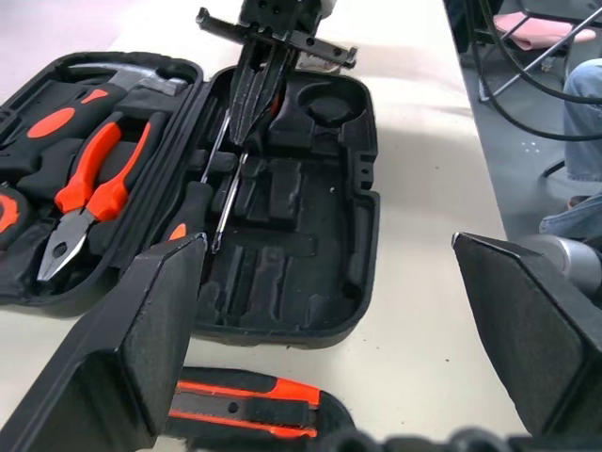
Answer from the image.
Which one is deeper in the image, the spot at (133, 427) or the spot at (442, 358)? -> spot at (442, 358)
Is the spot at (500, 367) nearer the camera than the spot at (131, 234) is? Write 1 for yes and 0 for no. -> 1
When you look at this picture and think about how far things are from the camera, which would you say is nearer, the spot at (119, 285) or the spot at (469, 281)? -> spot at (119, 285)
